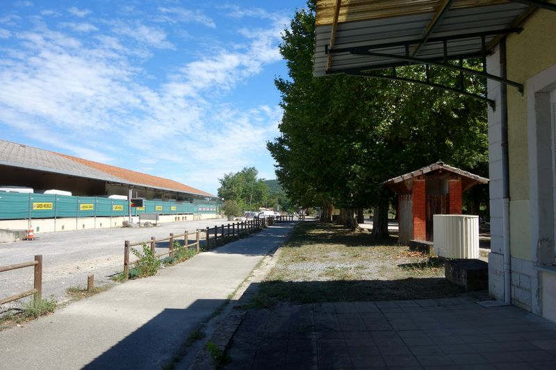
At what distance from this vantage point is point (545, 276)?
15.6ft

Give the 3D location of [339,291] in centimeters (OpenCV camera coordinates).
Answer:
(114, 198, 720)

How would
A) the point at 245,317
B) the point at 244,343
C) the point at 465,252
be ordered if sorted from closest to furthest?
the point at 244,343, the point at 245,317, the point at 465,252

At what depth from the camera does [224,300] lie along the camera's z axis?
7949 mm

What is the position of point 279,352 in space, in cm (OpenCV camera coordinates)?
(1, 179, 412)

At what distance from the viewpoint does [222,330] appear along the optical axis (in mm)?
4855

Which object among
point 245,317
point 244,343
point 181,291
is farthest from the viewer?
point 181,291

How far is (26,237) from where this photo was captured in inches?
878

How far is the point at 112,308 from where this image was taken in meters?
7.10

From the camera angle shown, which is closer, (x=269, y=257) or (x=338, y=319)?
(x=338, y=319)

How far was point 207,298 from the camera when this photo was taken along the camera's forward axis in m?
8.15

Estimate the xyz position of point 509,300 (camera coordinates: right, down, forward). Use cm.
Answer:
(326, 163, 546)

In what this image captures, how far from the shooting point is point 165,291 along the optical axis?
28.2ft

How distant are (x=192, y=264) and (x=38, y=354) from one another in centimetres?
778

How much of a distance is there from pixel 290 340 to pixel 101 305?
454cm

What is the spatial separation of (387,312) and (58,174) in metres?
34.5

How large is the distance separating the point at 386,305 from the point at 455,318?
3.44ft

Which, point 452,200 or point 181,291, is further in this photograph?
point 452,200

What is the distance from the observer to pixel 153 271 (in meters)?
10.6

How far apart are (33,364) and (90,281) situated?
4042 mm

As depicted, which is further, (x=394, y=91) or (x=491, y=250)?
(x=394, y=91)

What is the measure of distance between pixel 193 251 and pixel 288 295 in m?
8.88

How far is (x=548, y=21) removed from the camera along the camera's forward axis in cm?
471
